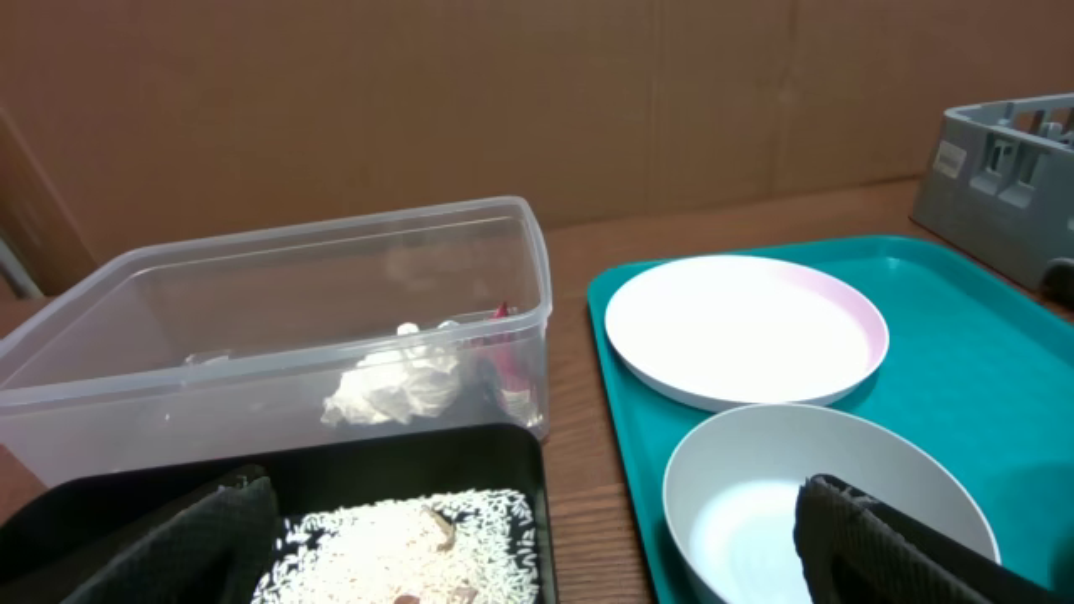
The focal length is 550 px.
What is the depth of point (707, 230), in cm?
56.3
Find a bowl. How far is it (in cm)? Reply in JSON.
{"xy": [750, 453], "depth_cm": 27.1}
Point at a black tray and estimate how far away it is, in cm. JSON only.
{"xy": [344, 475], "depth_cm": 28.8}
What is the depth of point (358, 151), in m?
0.562
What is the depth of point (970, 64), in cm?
56.4
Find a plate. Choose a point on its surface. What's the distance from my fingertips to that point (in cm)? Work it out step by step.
Where the fingertips would meet: at (533, 496), depth ≈ 9.5 cm
Plate: at (740, 329), depth ≈ 39.8 cm
Ahead = object depth - fingertip depth = 39.8 - 9.5 = 30.3 cm
Right of the fingertips ≈ 14.9 cm
Down from the fingertips ≈ -1.5 cm
Straight-line distance = √(ahead² + right² + down²) = √(30.3² + 14.9² + (-1.5)²) = 33.8 cm
